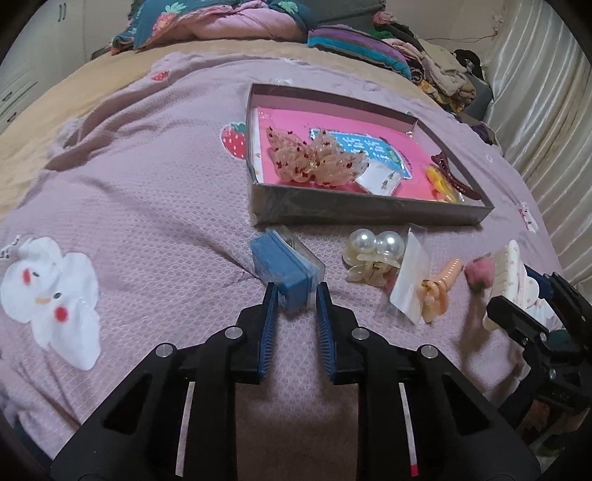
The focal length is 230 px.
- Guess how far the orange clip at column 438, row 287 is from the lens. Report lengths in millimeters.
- 149 millimeters, roughly.
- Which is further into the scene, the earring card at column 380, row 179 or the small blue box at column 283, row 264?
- The earring card lies farther out.
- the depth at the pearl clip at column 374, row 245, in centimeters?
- 15.4 centimeters from the camera.
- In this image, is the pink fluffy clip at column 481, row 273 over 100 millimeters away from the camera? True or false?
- true
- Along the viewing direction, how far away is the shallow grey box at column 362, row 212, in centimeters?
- Depth: 17.2 centimeters.
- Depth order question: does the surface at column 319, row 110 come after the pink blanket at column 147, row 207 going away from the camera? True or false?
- true
